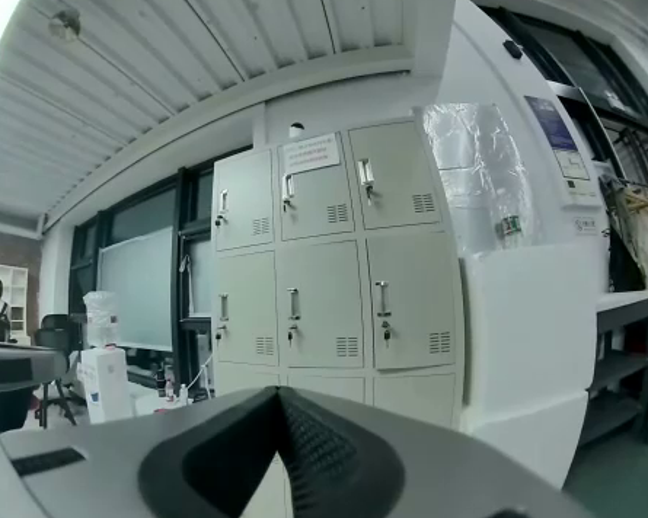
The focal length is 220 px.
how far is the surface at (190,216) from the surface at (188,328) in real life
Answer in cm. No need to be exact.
Around 108 centimeters.
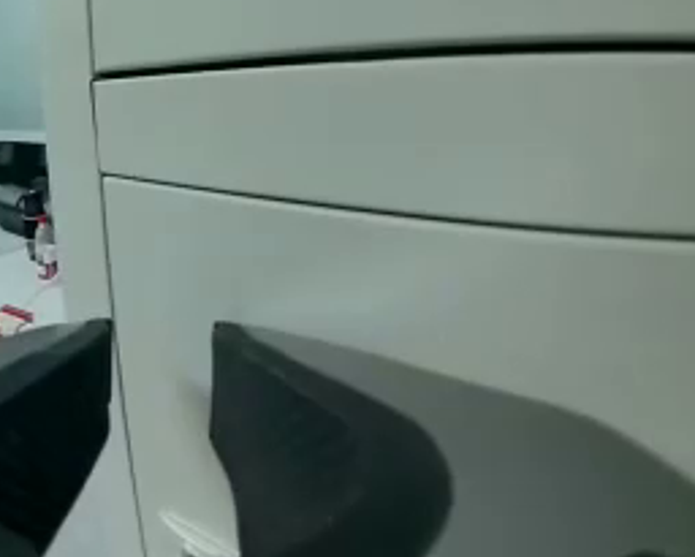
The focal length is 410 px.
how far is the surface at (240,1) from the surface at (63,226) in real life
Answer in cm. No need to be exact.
Around 10 centimeters.
